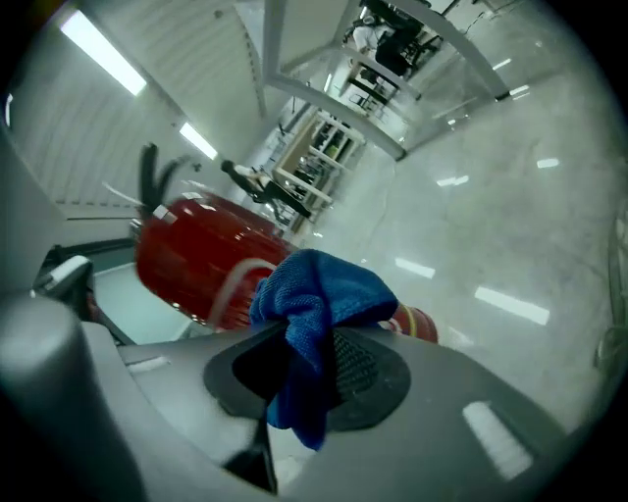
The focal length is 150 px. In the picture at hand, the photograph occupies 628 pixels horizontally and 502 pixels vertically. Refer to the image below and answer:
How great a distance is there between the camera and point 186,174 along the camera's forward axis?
2.32 metres

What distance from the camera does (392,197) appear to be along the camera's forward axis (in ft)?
1.73

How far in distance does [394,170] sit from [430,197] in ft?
1.11

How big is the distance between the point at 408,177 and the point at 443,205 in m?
0.24

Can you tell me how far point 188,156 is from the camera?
6.869ft

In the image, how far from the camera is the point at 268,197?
180.5cm

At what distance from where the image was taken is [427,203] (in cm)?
34.4

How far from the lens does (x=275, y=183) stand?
1.72 m

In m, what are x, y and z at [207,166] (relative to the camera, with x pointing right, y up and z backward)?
(-2.418, 1.905, -2.779)

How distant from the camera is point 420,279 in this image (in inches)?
10.76

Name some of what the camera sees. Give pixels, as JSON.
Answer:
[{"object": "cloth", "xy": [319, 293]}, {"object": "red extinguisher", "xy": [195, 256]}]

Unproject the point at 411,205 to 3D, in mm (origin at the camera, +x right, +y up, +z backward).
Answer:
(311, 134, -404)

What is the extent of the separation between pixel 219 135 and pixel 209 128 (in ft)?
1.32

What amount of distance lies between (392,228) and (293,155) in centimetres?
159.9

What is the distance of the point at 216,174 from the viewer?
10.806ft
